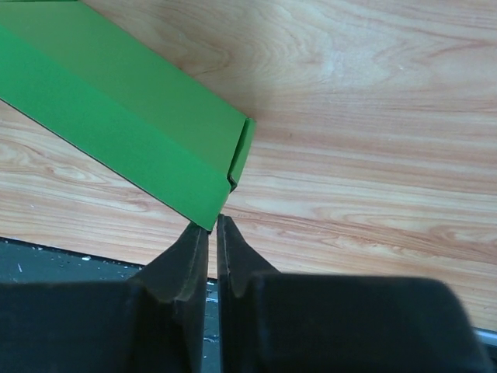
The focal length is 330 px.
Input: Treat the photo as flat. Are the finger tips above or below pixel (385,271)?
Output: above
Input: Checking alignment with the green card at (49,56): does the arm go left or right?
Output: left
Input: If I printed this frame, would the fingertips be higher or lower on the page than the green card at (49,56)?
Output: lower
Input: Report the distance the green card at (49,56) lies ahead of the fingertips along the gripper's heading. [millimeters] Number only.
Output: 36
